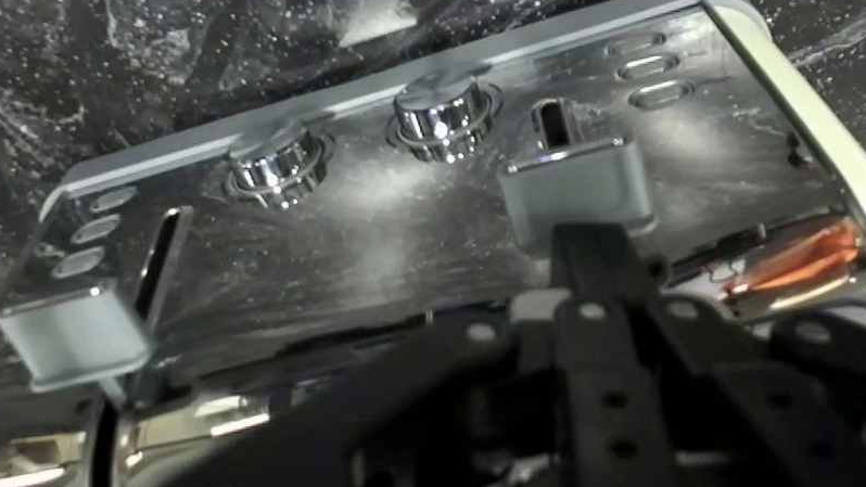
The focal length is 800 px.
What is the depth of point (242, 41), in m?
0.280
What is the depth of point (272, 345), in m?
0.187
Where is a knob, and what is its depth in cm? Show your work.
Pixel: (443, 107)
Edges: (396, 117), (492, 117)
Apparent size = 492 − 396 = 96 px
Actual size ≈ 2.8 cm
Distance = focal length × actual size / apparent size = 800 × 2.8 / 96 = 23.3 cm
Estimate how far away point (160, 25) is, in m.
0.276
